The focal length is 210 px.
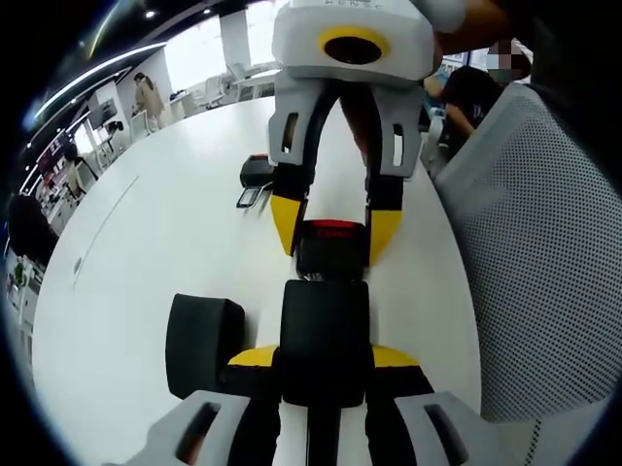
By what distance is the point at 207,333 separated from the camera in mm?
105

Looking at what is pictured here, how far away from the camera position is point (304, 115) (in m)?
0.114

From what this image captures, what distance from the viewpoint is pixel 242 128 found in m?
0.353

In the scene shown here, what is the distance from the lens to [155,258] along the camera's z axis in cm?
17.3

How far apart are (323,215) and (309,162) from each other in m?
0.067

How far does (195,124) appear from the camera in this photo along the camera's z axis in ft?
1.463

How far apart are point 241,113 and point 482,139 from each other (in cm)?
54.0

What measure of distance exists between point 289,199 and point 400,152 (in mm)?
84

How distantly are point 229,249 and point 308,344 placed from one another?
11.9 centimetres

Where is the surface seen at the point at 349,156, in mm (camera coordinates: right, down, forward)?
(38, -124, 260)

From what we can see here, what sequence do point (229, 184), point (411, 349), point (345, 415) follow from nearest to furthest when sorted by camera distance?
point (345, 415)
point (411, 349)
point (229, 184)

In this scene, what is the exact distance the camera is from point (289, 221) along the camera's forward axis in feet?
0.493

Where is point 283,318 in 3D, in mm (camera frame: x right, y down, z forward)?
(-21, 39, 110)

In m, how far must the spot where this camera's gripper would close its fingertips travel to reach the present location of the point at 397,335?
0.053

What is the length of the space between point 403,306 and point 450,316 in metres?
0.042

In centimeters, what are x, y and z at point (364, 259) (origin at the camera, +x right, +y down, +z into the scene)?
(3.3, 0.9, 15.5)

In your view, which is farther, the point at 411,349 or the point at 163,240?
the point at 163,240

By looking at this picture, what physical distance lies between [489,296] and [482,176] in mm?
129

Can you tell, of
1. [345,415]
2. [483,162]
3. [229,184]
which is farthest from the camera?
[229,184]

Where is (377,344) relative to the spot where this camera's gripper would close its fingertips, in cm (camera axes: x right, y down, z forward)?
(3.5, 0.7, 1.3)

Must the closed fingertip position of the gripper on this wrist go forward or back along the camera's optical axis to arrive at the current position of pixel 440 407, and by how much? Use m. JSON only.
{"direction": "back", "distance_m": 0.070}

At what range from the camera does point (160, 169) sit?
29.4 centimetres

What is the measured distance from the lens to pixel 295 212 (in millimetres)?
145

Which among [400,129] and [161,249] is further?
[161,249]

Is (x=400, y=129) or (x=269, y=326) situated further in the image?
(x=269, y=326)

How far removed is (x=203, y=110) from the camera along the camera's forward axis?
2751mm

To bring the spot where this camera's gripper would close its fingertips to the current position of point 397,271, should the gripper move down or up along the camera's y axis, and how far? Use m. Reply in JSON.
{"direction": "up", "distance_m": 0.040}
